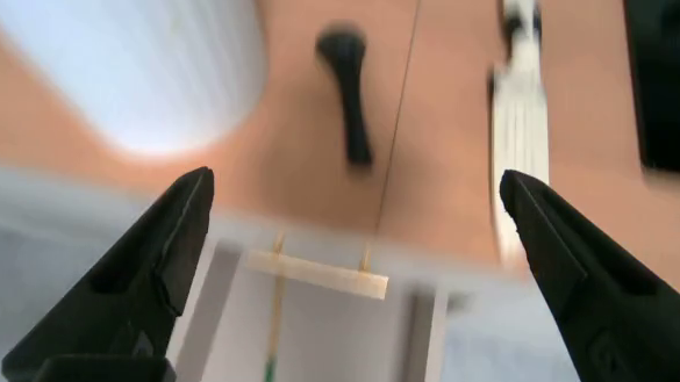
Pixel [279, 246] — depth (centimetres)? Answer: 29.3 cm.
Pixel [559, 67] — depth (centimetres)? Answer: 36.6 cm.
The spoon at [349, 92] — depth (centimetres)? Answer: 31.8 cm.
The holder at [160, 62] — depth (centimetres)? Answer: 22.0 cm.
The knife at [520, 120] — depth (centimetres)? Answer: 31.9 cm.
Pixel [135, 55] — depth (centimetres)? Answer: 20.9 cm.
